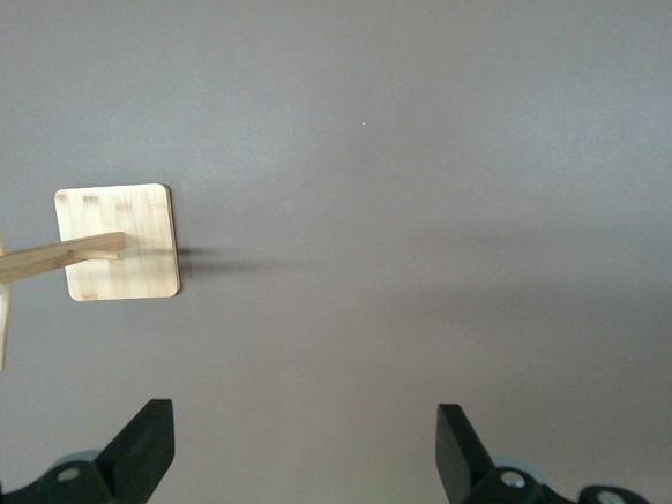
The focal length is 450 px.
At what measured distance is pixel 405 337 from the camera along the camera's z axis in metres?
0.65

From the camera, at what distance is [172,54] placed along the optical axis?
0.59 metres

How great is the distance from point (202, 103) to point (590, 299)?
0.60m

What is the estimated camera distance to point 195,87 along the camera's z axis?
0.60 m

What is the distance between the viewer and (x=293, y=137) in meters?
0.61

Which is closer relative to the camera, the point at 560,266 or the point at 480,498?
the point at 480,498

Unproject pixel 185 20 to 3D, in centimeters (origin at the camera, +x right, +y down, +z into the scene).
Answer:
(-19.7, -30.4, 58.6)

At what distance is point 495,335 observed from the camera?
0.64 metres

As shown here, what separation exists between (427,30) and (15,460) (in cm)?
88.5

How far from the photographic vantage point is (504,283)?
24.77 inches

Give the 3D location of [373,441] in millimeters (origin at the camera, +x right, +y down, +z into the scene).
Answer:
(57, 287, 671)

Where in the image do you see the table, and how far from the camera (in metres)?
[304, 407], 0.666 metres

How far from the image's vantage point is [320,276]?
63.4cm

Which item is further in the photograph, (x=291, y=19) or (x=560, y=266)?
(x=560, y=266)

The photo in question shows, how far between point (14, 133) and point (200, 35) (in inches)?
11.55

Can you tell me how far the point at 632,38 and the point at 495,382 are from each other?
1.620ft

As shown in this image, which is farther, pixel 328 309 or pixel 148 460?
pixel 328 309

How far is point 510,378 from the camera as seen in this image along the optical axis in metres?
0.65
